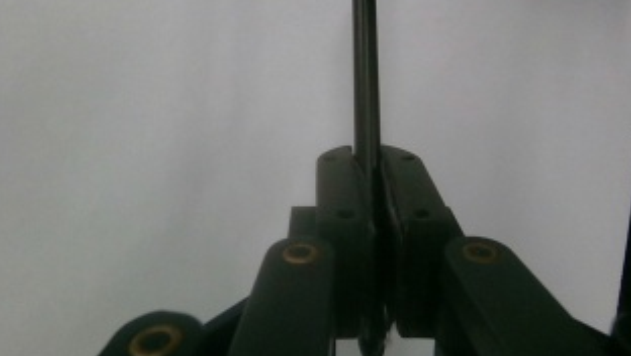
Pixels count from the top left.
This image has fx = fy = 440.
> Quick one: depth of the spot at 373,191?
100 mm
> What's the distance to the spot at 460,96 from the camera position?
179 mm
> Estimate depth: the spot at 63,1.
165 mm
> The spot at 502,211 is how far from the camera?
166 mm
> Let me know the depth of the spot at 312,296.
64 mm
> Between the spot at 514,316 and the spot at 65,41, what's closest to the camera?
The spot at 514,316
